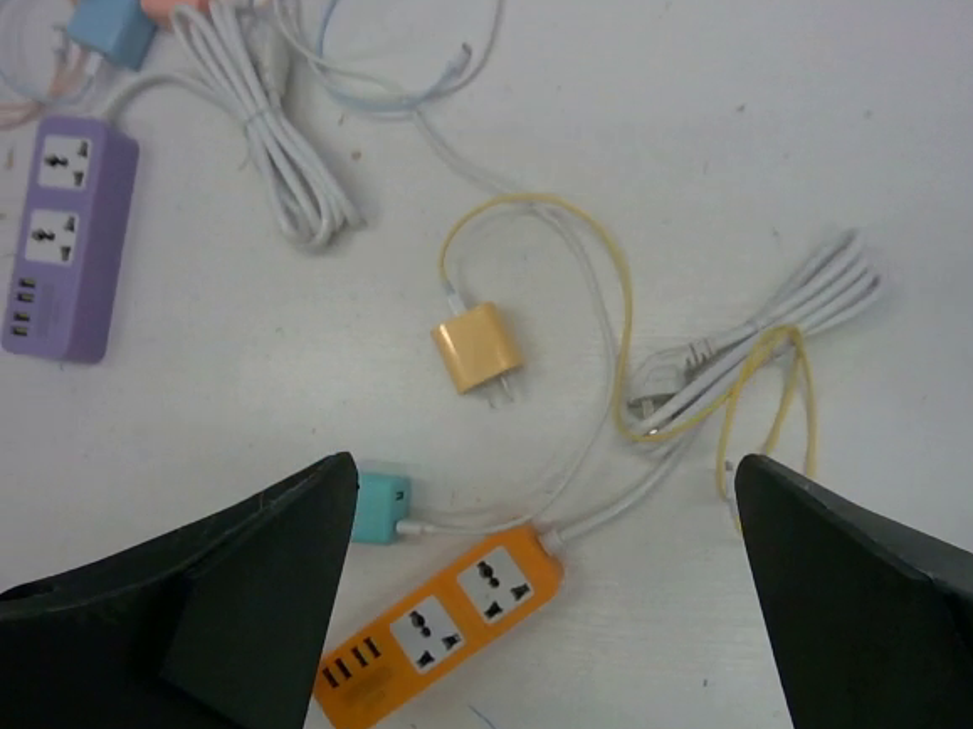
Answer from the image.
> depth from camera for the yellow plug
0.385 metres
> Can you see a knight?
Nope
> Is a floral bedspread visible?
Nope
